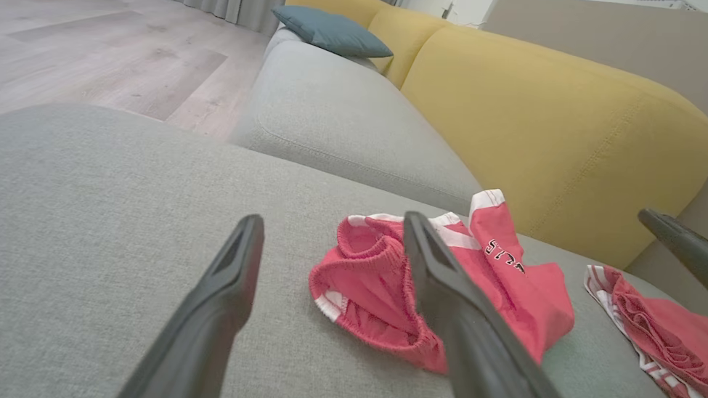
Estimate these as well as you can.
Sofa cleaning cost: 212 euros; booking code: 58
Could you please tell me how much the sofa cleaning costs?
The sofa cleaning costs 212 euros.
Could you estimate how far the blue pillow at 332,29 is from the camera? Reply in plain English.
The scene depth at the blue pillow at 332,29 is 1.625 meters.
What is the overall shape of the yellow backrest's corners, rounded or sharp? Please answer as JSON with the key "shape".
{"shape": "rounded"}
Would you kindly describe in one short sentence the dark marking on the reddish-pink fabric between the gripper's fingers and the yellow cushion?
It has small dark printed characters on it.
How far is the point at 375,364 located from the blue pillow at 332,29? Reply in plain English.
As the crow flies, the point at 375,364 to the blue pillow at 332,29 is 1.656 meters.
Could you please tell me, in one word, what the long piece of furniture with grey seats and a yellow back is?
Sofa
